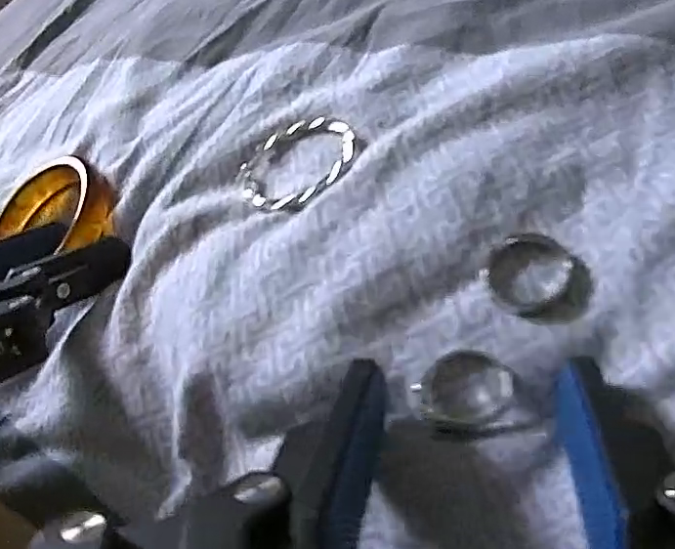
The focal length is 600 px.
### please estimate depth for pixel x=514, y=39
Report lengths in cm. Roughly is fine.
Roughly 18 centimetres.

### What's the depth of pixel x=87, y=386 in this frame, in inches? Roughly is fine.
Roughly 7 inches.

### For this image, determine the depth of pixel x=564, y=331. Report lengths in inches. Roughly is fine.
Roughly 5 inches.

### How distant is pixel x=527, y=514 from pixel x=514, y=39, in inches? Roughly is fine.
Roughly 6 inches.

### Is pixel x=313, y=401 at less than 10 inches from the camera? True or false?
True.

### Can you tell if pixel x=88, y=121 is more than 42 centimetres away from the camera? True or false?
False.

